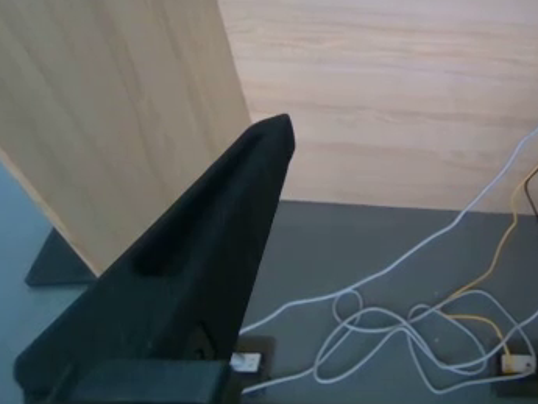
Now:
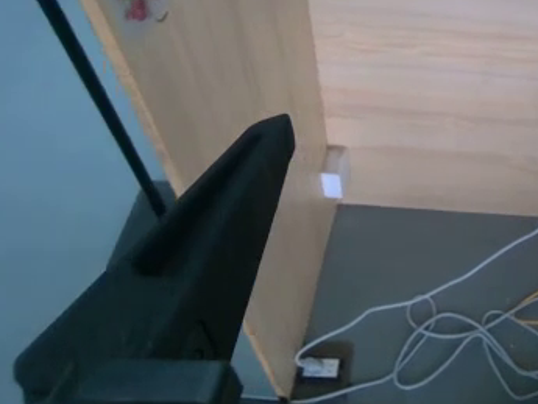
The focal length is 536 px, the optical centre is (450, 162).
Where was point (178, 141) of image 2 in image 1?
[9, 126]
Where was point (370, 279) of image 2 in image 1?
[299, 274]
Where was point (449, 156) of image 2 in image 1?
[377, 151]
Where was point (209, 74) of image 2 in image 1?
[57, 61]
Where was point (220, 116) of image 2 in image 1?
[77, 104]
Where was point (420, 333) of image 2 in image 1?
[344, 327]
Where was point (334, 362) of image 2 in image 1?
[255, 357]
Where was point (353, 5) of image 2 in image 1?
out of view
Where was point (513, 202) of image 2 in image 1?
[447, 197]
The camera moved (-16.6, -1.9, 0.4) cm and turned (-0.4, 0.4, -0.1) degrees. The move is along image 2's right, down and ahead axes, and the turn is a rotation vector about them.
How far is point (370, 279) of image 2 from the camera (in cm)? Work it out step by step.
Match in image 1: (299, 274)
Lens distortion: small
Without the rotation = (299, 274) rotated by (0.4, -0.4, 0.1) degrees = (295, 270)
Disparity in x = 295 − 370 = -75 px
Pixels from centre = 295 − 450 = -155 px
Depth = (focal length × move right − pixels from centre × move ahead) ÷ disparity = (536 × (-16.6) − (-155) × 0.4) ÷ (-75) = (-8897.6 − (-62)) ÷ (-75) = -8835.6 ÷ (-75) = 117.8 cm
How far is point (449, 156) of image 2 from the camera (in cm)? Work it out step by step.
Match in image 1: (377, 151)
Lens distortion: small
Without the rotation = (377, 151) rotated by (0.4, -0.4, 0.1) degrees = (373, 147)
Disparity in x = 373 − 449 = -76 px
Pixels from centre = 373 − 450 = -77 px
Depth = (focal length × move right − pixels from centre × move ahead) ÷ disparity = (536 × (-16.6) − (-77) × 0.4) ÷ (-76) = (-8897.6 − (-30.8)) ÷ (-76) = -8866.8 ÷ (-76) = 116.7 cm
